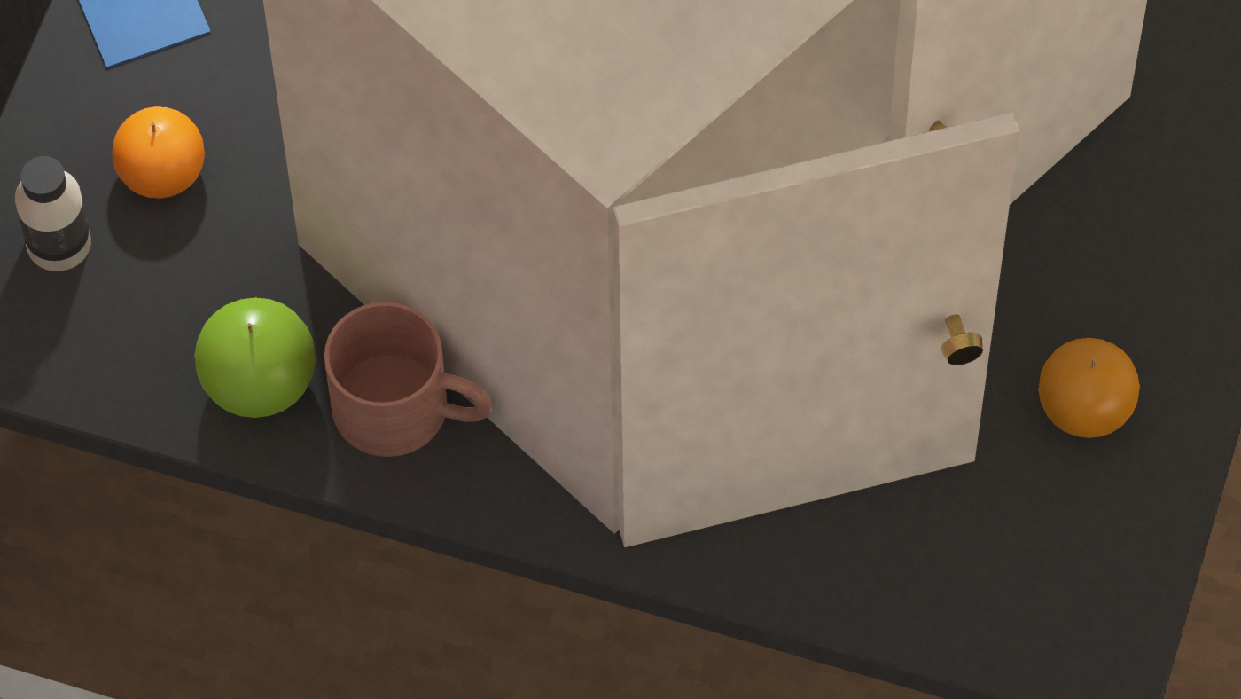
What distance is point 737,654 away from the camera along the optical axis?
147.92 inches

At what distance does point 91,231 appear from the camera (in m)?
3.240

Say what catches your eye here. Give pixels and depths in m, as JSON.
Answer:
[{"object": "mug", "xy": [393, 380], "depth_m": 3.177}]

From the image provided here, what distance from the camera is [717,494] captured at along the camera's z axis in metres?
3.083

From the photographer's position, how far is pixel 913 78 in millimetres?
2924

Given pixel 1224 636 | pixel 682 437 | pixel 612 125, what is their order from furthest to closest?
1. pixel 1224 636
2. pixel 682 437
3. pixel 612 125

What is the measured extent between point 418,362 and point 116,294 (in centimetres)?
22.2

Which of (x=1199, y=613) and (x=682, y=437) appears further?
(x=1199, y=613)

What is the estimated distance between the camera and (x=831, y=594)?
3.103 m

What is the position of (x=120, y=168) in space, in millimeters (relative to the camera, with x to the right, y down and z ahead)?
(-352, -128, 3217)

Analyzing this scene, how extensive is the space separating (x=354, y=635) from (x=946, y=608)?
0.804m

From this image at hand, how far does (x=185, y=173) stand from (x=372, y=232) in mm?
192

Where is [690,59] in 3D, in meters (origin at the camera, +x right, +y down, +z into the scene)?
(0.042, -0.176, 2.774)

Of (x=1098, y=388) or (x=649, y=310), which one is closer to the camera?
(x=649, y=310)

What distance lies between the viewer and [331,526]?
12.514 ft

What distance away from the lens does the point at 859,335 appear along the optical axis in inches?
115.43

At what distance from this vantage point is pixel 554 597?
12.409 ft

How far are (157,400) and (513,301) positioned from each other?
0.336m
